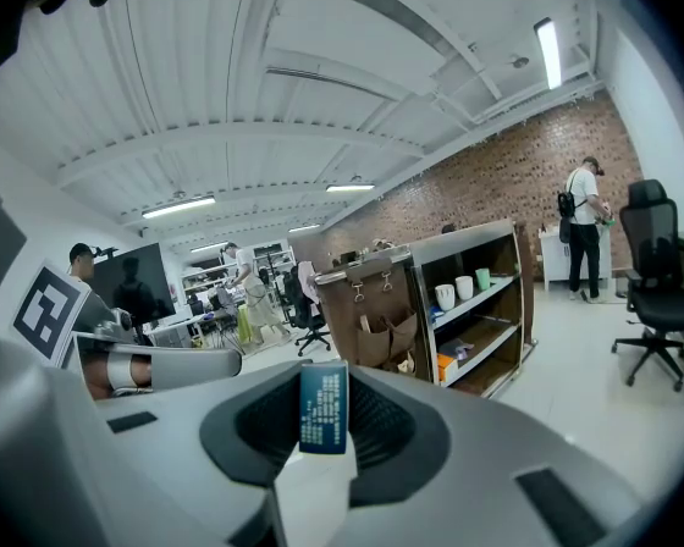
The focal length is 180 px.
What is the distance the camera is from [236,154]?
2.107m

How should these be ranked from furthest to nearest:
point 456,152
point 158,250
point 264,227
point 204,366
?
point 264,227 → point 456,152 → point 158,250 → point 204,366

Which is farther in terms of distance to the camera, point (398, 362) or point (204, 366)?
point (398, 362)

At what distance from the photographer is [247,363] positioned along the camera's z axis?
2.303 m

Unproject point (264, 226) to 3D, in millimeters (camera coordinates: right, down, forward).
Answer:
(-1972, -1210, 4374)

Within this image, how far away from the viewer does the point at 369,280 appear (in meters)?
0.557

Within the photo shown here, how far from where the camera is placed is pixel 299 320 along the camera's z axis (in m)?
2.223

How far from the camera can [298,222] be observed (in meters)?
4.534

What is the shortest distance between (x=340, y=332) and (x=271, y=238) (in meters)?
4.429

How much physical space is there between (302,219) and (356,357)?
14.491ft

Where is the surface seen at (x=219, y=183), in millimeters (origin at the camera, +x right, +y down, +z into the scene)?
(-2150, -1604, 2660)

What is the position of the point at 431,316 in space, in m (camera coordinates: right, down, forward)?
(0.317, 0.152, 0.612)

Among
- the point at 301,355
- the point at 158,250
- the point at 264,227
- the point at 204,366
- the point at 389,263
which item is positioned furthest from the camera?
the point at 264,227

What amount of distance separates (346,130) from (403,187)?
207.0 cm

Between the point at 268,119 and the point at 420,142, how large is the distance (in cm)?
277.3

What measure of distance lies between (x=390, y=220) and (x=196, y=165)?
4.075 m

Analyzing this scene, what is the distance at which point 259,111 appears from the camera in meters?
1.513

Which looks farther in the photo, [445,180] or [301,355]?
[445,180]

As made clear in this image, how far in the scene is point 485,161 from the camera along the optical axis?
2313mm

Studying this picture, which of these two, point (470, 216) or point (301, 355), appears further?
point (470, 216)

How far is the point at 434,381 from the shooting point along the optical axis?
2.025ft

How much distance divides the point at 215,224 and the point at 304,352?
3694mm

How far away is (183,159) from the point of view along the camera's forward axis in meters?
1.714
